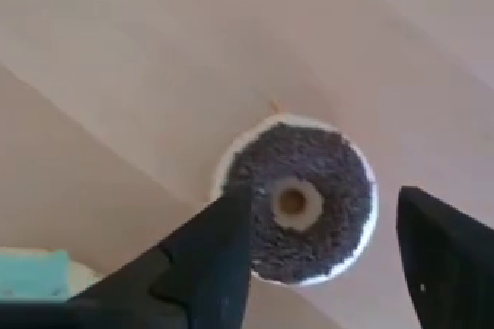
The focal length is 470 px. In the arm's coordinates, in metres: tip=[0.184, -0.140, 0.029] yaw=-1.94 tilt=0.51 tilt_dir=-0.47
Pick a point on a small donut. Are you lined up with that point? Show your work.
Small donut: pixel (293, 159)
Where the gripper would land: (319, 214)
Gap right in the picture: about -0.007 m
Gap up in the picture: about 0.015 m
Picture right, in the arm's axes = (cos(yaw), sin(yaw)) = (cos(-1.94), sin(-1.94)) = (-0.361, -0.933)
Picture up, in the arm's axes = (-sin(yaw), cos(yaw)) = (0.933, -0.361)
Move = gap right * picture right + gap up * picture up = -0.007 * (-0.361, -0.933) + 0.015 * (0.933, -0.361) = (0.017, 0.001) m
New position = tip + move = (0.184, -0.140) + (0.017, 0.001) = (0.201, -0.139) m
Distance to move = sqrt(0.017^2 + 0.001^2) = 0.017 m
Lined up (within 0.02 m)? 0.017 < 0.02, so yes
